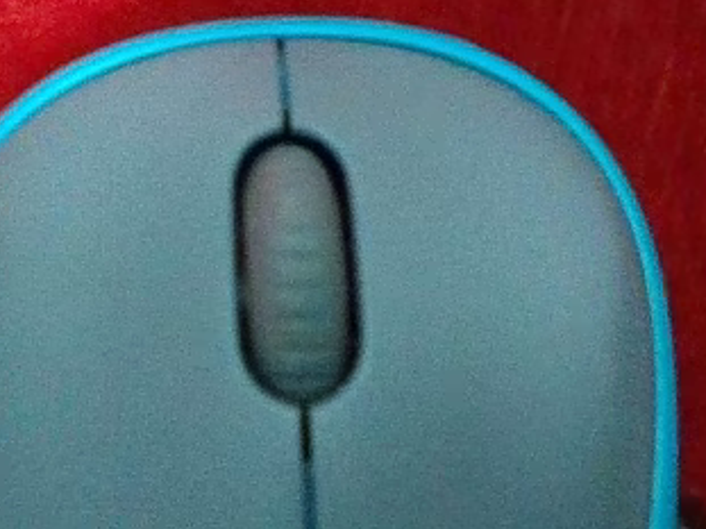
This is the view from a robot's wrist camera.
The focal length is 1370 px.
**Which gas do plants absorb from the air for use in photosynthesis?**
Plants absorb carbon dioxide from the air for photosynthesis.

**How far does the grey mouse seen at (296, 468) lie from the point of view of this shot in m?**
0.099

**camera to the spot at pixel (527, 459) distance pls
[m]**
0.102

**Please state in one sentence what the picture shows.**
The picture shows a close view of the front part of a grey computer mouse with a bright blue rim against a red background.

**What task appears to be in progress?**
The camera appears to be viewing a computer mouse up close, but no specific task is evident.

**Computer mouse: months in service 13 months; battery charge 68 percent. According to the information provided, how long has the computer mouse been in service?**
13 months

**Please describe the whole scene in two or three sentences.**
A grey computer mouse with a bright blue edge fills most of the view, seen closely from above. Its ribbed scroll wheel sits in a dark oval slot, with a thin seam running above and below it. The surface around the mouse is red, and the image is somewhat grainy and blurred.

